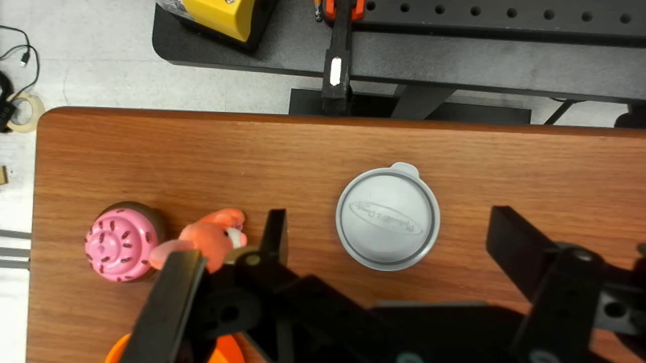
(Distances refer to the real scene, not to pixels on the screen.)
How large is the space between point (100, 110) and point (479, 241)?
289mm

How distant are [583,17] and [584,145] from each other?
4.18 inches

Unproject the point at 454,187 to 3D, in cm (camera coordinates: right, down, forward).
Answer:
(9.0, 0.4, 25.0)

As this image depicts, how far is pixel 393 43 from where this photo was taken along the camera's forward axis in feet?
0.97

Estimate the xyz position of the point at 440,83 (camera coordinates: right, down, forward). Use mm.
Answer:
(95, -79, 298)

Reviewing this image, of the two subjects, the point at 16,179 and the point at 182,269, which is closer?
the point at 182,269

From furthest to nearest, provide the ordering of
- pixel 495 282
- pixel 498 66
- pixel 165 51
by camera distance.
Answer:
1. pixel 165 51
2. pixel 498 66
3. pixel 495 282

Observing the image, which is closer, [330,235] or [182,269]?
[182,269]

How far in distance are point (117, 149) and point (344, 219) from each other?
0.570 feet

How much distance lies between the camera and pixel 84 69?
109.5 cm

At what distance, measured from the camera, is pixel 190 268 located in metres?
0.10

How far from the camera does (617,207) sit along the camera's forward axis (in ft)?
0.79

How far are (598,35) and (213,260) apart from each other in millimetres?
312

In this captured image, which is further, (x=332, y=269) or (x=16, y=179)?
(x=16, y=179)

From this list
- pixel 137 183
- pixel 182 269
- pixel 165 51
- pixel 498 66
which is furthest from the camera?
pixel 165 51

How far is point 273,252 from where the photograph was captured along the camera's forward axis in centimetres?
12.1

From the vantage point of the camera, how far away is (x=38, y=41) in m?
1.12

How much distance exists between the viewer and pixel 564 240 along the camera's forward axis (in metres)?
0.24

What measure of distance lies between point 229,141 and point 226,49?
0.10 metres

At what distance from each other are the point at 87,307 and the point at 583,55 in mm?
417

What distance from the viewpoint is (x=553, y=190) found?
24.4cm

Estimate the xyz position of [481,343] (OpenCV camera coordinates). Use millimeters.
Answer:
(36, 36, 83)

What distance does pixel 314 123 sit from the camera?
10.23 inches
